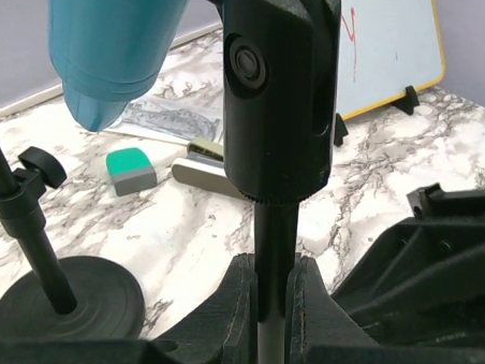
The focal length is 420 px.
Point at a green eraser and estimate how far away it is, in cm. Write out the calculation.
Position in the image: (130, 169)
Edges: (110, 176), (150, 164)
Size in pixels = √((150 − 110)² + (176 − 164)²) = 42 px
Physical size ≈ 4.2 cm
Depth = focal length × physical size / size in pixels = 420 × 4.2 / 42 = 42.0 cm
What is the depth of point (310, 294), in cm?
10.4
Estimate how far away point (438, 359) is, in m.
0.03
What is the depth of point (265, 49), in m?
0.07
